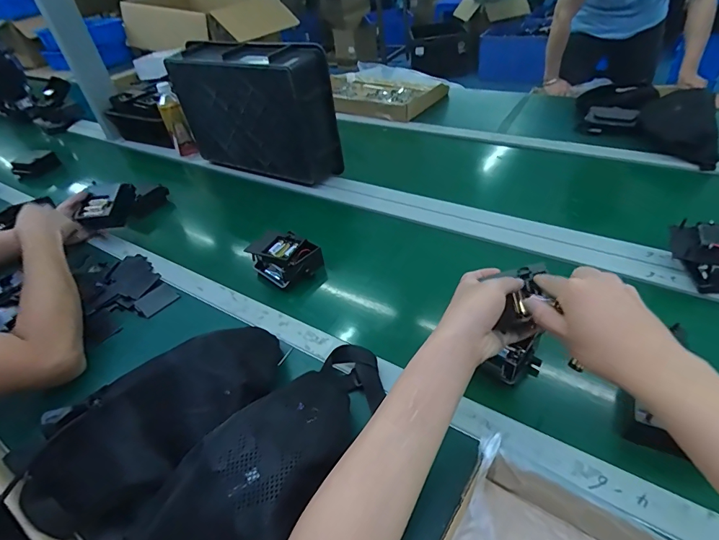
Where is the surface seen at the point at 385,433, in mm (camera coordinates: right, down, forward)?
(23, 147, 363)

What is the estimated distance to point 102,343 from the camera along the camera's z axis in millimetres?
637

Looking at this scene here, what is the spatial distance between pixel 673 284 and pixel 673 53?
1.697 meters

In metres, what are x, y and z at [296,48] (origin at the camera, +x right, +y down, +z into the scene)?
(-0.123, -0.434, 0.788)

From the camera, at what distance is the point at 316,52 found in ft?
2.556

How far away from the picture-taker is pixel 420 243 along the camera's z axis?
49.82 inches

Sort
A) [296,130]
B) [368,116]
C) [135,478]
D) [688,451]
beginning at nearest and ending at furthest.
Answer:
[688,451] → [135,478] → [296,130] → [368,116]

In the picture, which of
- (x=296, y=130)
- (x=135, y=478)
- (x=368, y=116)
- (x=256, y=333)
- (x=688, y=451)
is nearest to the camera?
(x=688, y=451)

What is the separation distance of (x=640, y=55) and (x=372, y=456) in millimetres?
2094

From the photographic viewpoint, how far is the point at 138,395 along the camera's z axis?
0.453 metres

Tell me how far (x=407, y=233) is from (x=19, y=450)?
39.75 inches

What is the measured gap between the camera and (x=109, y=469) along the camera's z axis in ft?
1.347

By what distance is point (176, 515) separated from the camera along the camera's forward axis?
1.143 ft

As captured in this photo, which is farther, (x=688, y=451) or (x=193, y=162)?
(x=193, y=162)

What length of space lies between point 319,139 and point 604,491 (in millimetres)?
740

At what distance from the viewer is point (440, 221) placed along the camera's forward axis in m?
0.751

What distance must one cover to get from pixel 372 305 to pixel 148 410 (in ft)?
3.059

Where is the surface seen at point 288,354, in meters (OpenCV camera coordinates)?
(-0.097, 0.115, 0.554)

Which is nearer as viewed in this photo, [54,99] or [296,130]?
[296,130]

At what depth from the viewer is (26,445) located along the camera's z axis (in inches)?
19.52

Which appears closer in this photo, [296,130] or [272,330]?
[272,330]

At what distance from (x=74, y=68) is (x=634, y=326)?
1.931m

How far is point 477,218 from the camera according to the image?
2.427 feet
